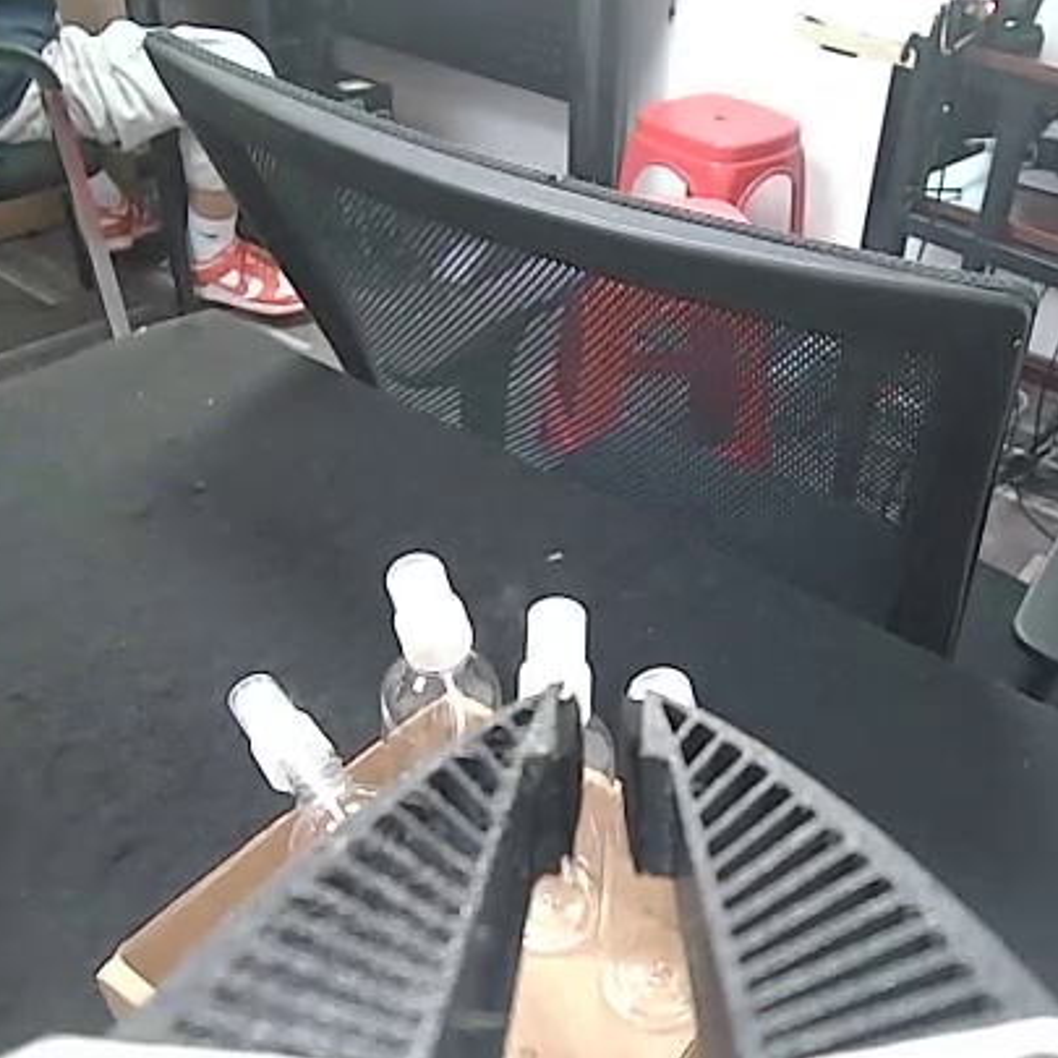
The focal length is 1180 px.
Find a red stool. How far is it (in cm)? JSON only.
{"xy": [727, 144], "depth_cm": 180.8}
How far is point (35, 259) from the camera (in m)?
2.112
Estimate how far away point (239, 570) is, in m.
0.553
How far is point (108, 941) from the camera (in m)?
0.405
